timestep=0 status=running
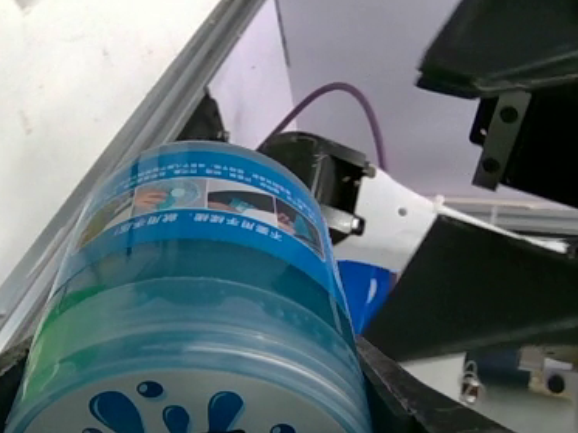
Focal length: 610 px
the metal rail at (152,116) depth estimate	0.473 m
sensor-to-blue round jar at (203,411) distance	0.084 m
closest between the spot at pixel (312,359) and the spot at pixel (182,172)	the spot at pixel (312,359)
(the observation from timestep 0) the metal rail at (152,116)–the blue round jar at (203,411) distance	0.414 m
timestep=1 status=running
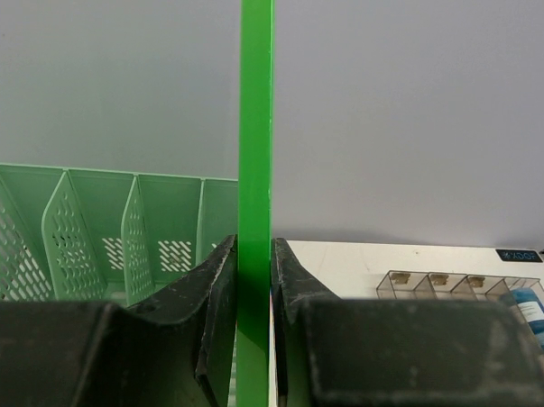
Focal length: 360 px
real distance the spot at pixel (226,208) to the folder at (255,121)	0.379 m
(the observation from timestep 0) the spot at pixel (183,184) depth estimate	0.121 m
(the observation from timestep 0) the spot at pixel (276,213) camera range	0.120 m
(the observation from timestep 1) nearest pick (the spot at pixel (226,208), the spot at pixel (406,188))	the spot at pixel (226,208)
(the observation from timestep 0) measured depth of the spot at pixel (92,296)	0.095 m
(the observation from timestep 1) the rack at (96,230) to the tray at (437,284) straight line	0.619 m
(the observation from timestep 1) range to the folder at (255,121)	0.114 m
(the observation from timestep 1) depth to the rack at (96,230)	0.496 m
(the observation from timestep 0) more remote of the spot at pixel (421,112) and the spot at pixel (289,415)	the spot at pixel (421,112)
